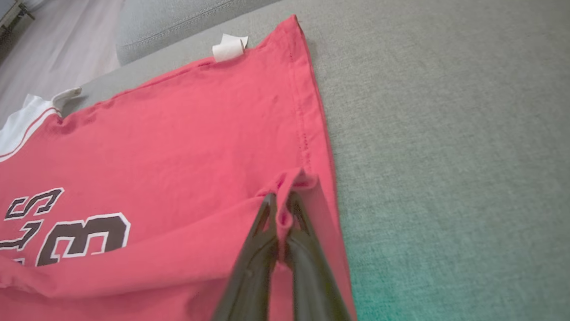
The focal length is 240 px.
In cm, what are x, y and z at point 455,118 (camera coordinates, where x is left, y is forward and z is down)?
(-10.1, 14.6, -2.5)

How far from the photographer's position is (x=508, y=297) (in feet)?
0.33

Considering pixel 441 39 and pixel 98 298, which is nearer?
pixel 98 298

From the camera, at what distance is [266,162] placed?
154 millimetres

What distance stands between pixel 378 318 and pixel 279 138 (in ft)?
0.37

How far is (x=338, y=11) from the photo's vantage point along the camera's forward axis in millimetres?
235

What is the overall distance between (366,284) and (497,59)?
170 millimetres

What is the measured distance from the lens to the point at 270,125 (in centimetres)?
17.0

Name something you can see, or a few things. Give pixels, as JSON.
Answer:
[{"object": "red hem", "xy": [290, 181]}]

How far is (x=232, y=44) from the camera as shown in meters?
0.21

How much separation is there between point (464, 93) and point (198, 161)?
0.18 meters

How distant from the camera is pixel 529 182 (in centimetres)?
12.0

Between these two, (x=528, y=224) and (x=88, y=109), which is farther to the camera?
(x=88, y=109)

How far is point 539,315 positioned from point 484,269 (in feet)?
0.09

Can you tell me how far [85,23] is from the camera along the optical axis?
5.173 feet

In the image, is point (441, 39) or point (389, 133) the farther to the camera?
point (441, 39)

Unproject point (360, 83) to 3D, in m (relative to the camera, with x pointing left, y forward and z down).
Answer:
(-0.053, 0.176, -0.054)

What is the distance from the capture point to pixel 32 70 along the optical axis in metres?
1.46
